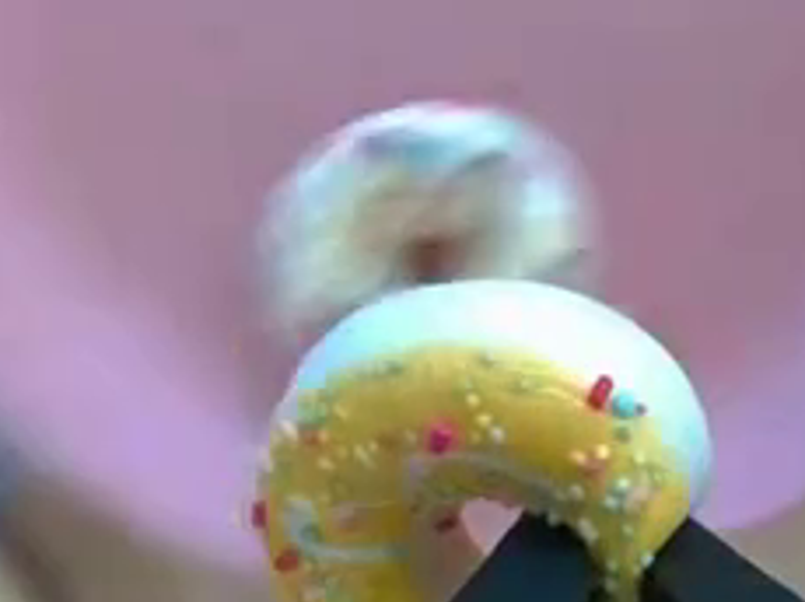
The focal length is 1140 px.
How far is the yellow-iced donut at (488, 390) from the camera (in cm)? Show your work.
Physical span ≈ 3.5 cm
Edge pixels: (274, 427), (664, 539)
Span in the image = √((664 − 274)² + (539 − 427)²) = 406 px
Distance from the camera = focal length × physical span / span in the image = 1140 × 3.5 / 406 = 9.8 cm
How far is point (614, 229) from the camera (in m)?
0.182
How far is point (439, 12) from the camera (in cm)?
17.9
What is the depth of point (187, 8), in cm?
17.8
